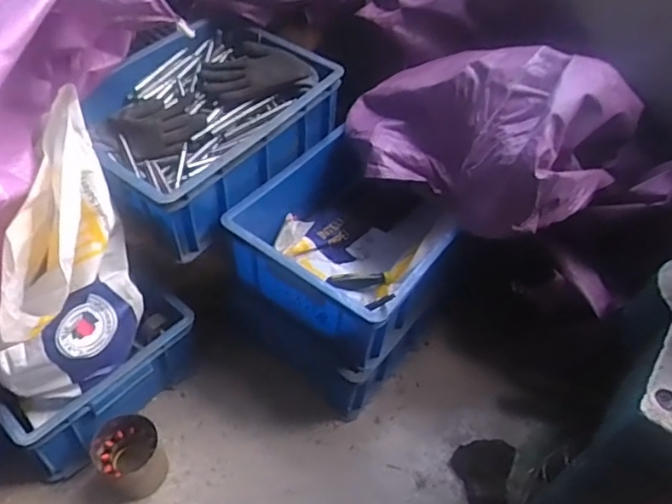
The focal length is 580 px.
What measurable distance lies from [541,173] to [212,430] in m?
0.64

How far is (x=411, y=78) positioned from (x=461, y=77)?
5.05 inches

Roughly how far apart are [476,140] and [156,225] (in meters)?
0.48

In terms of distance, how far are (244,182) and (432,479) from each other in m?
0.56

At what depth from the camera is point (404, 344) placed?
3.468ft

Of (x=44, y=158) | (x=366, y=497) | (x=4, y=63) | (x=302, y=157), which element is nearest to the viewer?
(x=4, y=63)

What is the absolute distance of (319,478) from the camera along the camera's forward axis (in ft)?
3.01

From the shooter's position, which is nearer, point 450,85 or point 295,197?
point 450,85

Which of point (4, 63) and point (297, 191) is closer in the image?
point (4, 63)

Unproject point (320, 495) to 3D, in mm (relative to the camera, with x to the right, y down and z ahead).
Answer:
(-24, 375, 901)

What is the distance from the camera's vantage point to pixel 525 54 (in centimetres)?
85.6

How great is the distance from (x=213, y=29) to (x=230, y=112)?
20.5cm

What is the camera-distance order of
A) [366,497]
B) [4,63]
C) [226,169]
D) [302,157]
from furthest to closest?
[302,157] > [366,497] > [226,169] > [4,63]

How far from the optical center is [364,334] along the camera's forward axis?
82.6 centimetres

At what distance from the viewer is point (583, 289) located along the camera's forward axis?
0.93 meters

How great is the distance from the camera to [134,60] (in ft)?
3.33

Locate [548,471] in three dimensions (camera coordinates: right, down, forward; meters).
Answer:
(0.333, 0.343, 0.913)

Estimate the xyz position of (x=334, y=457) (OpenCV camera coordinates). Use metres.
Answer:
(-0.003, 0.333, 0.944)

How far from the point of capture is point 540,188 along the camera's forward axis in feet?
2.51

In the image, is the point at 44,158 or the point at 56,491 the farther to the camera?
the point at 56,491

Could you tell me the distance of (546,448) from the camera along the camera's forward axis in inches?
38.23

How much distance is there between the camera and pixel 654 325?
679mm

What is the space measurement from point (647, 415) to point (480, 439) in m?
0.48
